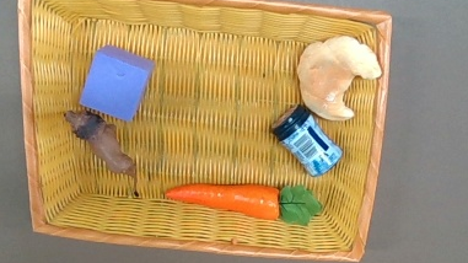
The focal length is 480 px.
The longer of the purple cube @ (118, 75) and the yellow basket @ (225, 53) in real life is the yellow basket.
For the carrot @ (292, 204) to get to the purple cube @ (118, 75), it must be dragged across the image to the left.
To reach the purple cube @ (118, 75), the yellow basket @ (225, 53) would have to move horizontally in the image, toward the left.
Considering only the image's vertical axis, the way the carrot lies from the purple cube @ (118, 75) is down.
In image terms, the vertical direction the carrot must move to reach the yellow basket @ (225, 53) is up.
